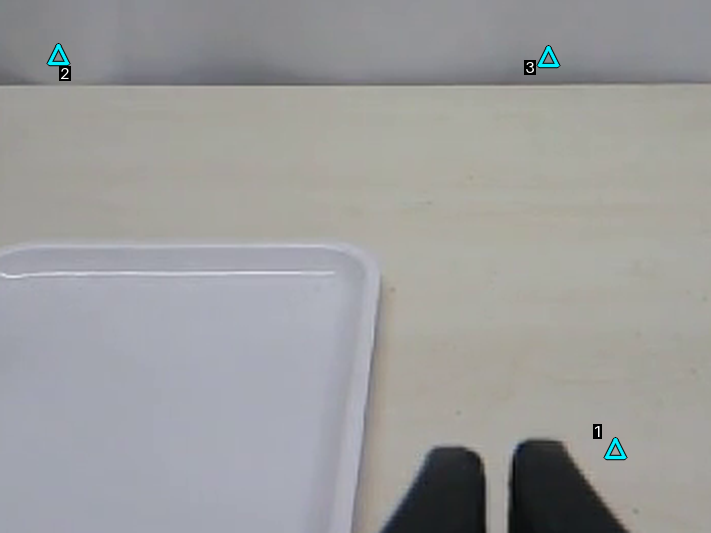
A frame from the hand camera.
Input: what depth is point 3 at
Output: ~65.1cm
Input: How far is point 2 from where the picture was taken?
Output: ~69.6cm
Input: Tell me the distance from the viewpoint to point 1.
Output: ~37.3cm
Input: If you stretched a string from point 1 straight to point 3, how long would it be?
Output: ~34.8cm
